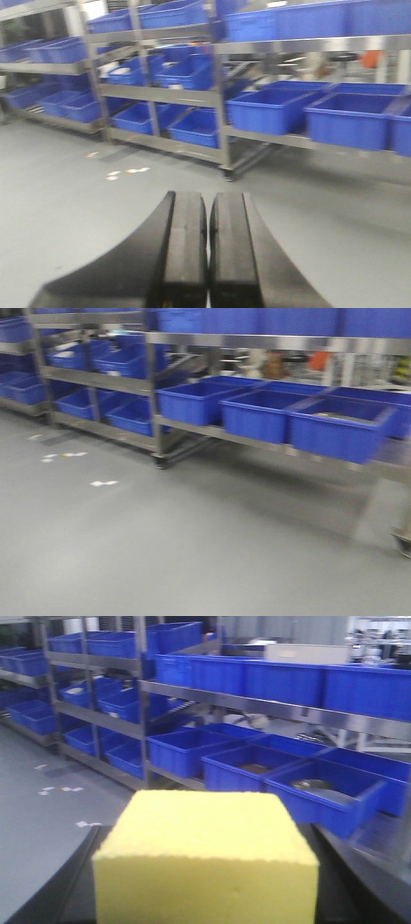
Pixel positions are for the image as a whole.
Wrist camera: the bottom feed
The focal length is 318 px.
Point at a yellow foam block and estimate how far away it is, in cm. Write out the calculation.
Pixel: (205, 854)
Opposite edges: (93, 856), (316, 856)
Apparent span = 316 − 93 = 223 px
True span ≈ 5.2 cm
Distance = focal length × true span / apparent span = 318 × 5.2 / 223 = 7.4 cm
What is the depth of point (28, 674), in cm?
284.4
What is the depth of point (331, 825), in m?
1.13
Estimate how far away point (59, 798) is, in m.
2.24
